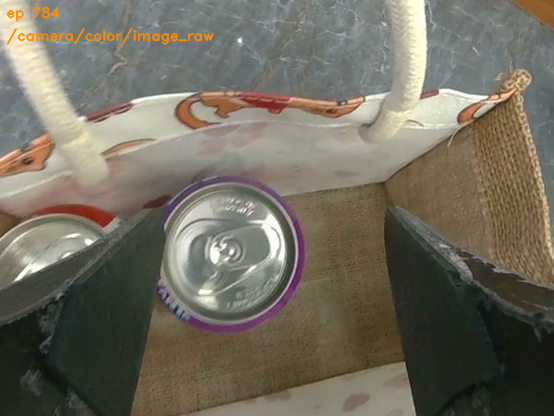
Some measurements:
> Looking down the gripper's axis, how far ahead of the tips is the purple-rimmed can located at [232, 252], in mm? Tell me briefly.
Something like 6 millimetres.
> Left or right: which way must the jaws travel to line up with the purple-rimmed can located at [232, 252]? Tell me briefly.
Left.
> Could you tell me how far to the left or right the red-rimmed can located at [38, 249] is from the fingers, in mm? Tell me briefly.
Roughly 87 millimetres left for the red-rimmed can located at [38, 249].
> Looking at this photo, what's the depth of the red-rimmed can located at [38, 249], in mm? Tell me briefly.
172 millimetres, roughly.
